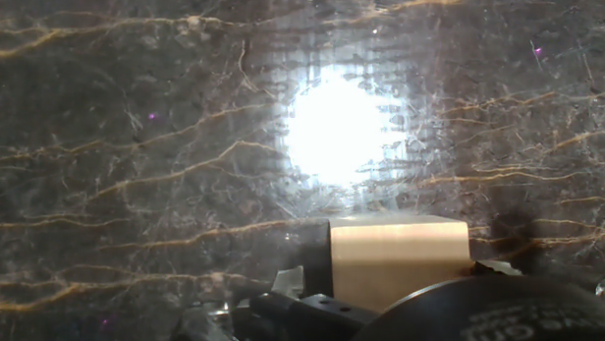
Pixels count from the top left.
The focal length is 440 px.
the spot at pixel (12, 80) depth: 0.26 metres.
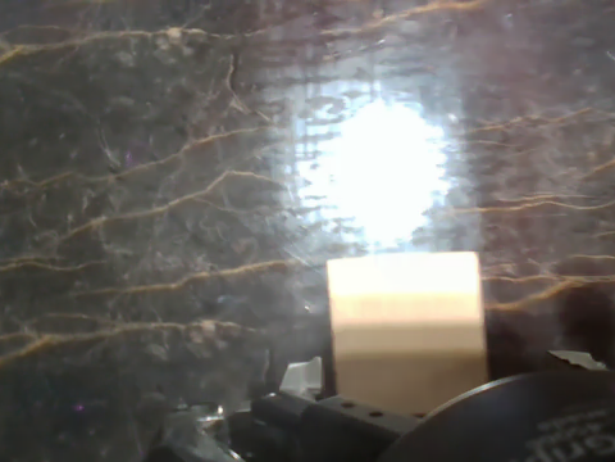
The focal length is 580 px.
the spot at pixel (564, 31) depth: 0.28 metres.
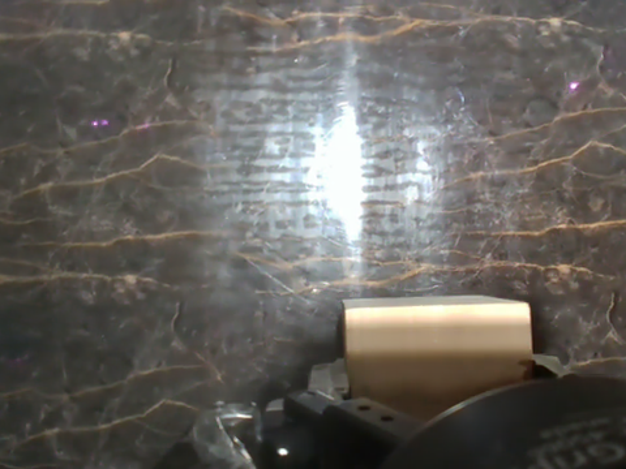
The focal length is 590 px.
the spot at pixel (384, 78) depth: 0.36 metres.
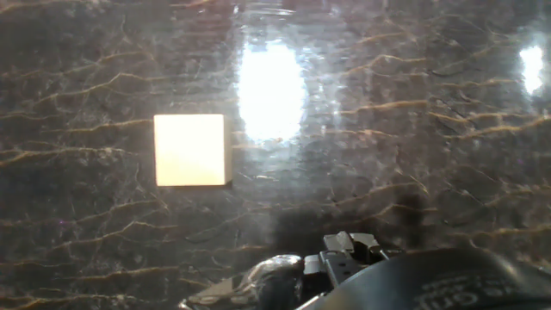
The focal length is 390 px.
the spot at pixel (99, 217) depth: 0.39 metres.
